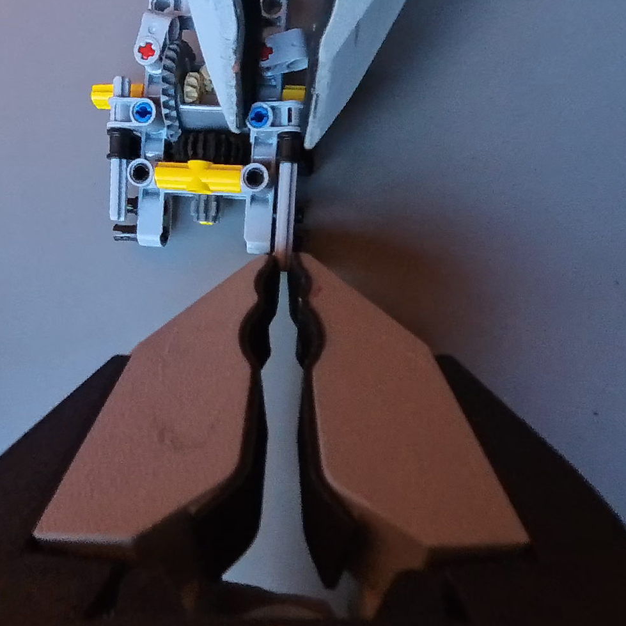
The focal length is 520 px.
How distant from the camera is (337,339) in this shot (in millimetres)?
99

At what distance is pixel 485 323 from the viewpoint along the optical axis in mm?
149

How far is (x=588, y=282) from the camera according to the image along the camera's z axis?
148 millimetres

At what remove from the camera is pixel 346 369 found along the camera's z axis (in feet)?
0.304

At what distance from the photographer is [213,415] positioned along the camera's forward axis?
0.082 metres

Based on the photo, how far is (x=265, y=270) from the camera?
12.0 cm

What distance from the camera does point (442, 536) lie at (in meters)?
0.066

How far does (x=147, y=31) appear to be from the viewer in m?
0.139

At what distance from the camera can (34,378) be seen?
0.517 ft
